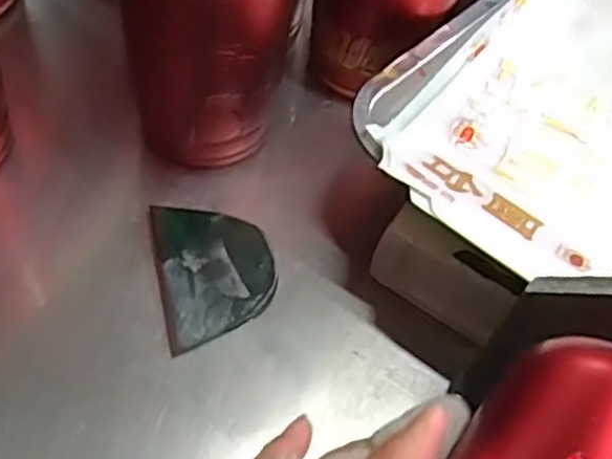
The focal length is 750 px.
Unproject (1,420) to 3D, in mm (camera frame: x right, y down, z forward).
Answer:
(-140, 88, 339)

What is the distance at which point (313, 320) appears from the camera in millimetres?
382

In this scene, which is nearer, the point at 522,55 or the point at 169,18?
the point at 169,18

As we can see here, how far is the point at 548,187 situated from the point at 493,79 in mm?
72

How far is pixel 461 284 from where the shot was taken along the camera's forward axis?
0.376 m

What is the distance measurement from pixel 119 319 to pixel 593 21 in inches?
12.48

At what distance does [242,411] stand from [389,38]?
0.222 m

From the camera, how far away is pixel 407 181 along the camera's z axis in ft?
1.102

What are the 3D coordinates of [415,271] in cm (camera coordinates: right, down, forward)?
(5.5, 2.1, 38.0)

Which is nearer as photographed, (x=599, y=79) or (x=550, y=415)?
(x=550, y=415)

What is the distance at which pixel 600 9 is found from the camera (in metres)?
0.452

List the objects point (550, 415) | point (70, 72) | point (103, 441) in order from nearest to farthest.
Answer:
point (550, 415), point (103, 441), point (70, 72)

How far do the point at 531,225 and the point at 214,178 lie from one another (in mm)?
176

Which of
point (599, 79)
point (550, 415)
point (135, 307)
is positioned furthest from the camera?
point (599, 79)

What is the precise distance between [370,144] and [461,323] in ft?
0.327

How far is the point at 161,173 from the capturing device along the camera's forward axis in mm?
425

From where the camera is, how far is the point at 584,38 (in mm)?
439

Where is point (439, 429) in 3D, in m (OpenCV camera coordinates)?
(0.040, 0.060, 0.229)

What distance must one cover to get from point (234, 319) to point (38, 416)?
0.102 m

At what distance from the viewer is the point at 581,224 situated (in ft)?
1.214

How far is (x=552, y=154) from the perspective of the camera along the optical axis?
40.0 centimetres

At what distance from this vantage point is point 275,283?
15.02 inches

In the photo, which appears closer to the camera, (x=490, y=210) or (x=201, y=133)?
(x=490, y=210)
